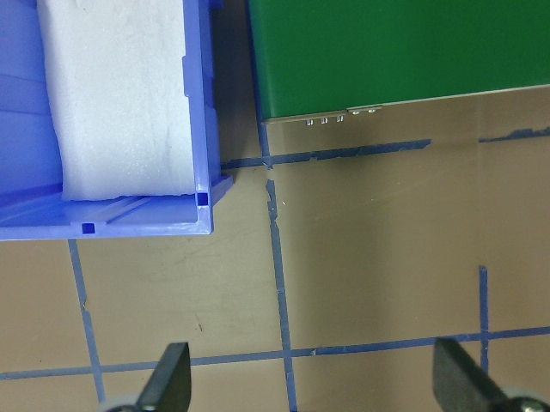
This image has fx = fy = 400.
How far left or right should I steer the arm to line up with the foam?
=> 6.9 in to the left.
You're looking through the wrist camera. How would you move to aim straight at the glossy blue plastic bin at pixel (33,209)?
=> 9.5 in to the left, 1.2 in up.
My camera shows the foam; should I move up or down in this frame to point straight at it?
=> Up.
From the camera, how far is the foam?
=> Approximately 15.5 in.
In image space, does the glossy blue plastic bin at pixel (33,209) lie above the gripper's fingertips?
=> Yes.
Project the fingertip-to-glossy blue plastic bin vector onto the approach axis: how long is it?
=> Approximately 8.5 in.
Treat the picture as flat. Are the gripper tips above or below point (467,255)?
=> Below.
